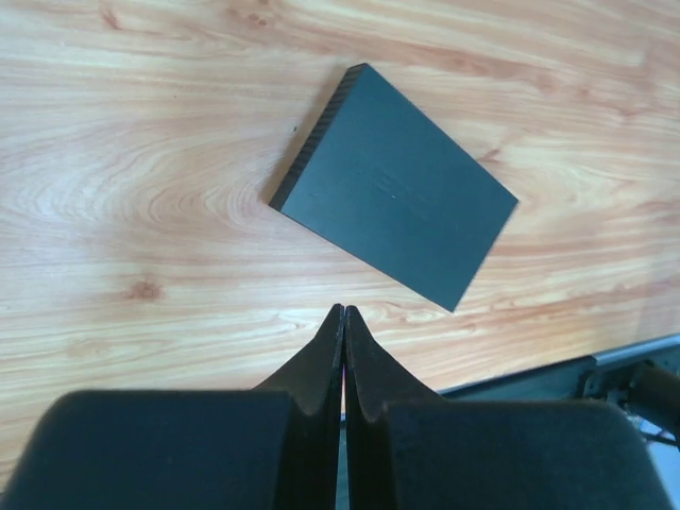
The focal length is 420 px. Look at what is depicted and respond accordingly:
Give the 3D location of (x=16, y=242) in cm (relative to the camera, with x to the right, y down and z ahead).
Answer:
(-16.8, -0.8, 20.7)

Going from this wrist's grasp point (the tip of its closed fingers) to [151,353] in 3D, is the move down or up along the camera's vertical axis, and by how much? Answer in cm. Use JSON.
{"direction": "down", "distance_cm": 3.8}

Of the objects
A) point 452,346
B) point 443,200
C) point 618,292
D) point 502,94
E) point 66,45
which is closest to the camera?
point 66,45

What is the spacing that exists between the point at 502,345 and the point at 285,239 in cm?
23.9

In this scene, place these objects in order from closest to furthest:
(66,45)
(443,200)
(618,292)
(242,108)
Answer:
(66,45), (242,108), (443,200), (618,292)

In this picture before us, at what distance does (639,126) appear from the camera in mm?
386

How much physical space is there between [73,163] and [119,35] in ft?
0.22

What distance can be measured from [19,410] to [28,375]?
0.071 feet

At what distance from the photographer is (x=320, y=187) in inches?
9.54

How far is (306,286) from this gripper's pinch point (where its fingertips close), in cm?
13.7

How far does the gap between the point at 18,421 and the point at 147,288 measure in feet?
0.33

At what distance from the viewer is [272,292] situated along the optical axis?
27.4cm

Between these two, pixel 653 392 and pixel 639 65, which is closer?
pixel 639 65

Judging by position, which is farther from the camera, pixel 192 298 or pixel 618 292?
pixel 618 292

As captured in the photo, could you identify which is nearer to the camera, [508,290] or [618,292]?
[508,290]

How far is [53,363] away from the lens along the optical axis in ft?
0.75

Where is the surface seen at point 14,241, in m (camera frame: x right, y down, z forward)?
(-0.168, -0.008, 0.207)

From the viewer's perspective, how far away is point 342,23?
0.810ft

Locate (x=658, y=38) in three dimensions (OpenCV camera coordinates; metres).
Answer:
(0.277, -0.195, 0.365)

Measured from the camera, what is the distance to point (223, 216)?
24.8 centimetres

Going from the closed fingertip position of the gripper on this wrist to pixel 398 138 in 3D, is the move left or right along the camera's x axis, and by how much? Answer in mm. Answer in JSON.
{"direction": "right", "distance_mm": 33}

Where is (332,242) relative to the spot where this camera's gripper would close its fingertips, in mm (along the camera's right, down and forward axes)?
(-8, -30, 107)

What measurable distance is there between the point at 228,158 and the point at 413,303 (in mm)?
177

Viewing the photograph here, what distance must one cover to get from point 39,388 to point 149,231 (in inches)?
4.23

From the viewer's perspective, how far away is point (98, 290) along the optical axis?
229 millimetres

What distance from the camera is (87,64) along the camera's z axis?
0.20 meters

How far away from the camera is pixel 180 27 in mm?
212
